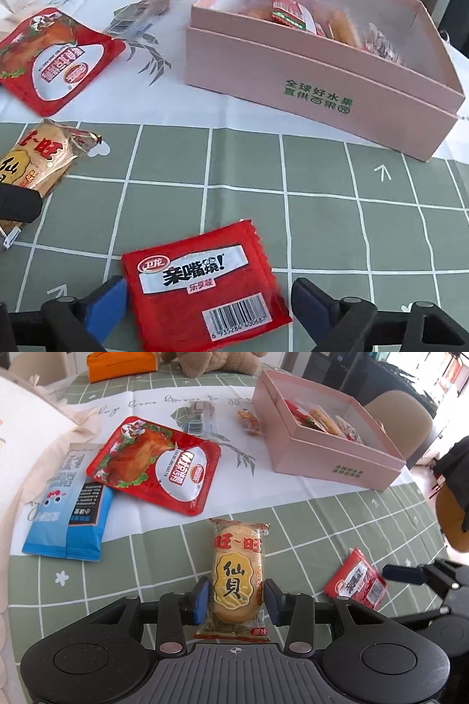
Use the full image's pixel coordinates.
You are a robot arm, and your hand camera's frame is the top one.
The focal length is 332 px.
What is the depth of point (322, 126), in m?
0.225
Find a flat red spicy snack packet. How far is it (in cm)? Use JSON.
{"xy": [205, 296], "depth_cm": 15.1}
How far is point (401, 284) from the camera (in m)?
0.163
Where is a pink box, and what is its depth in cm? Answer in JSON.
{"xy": [315, 82], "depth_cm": 20.0}
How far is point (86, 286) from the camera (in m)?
0.159
